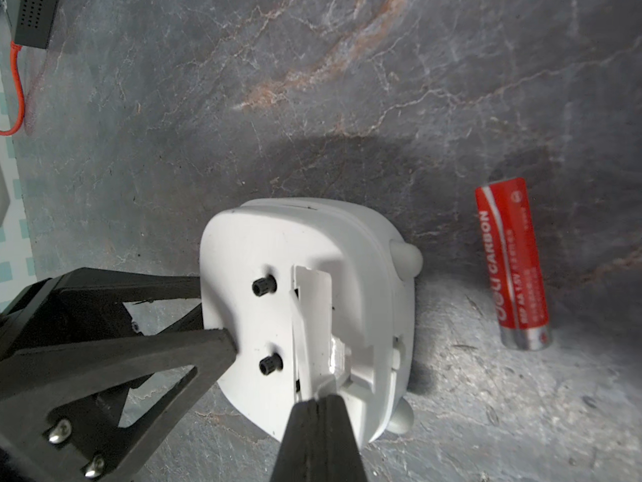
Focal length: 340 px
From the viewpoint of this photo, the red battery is 9.7 centimeters away.
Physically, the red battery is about 4.7 centimeters in length.
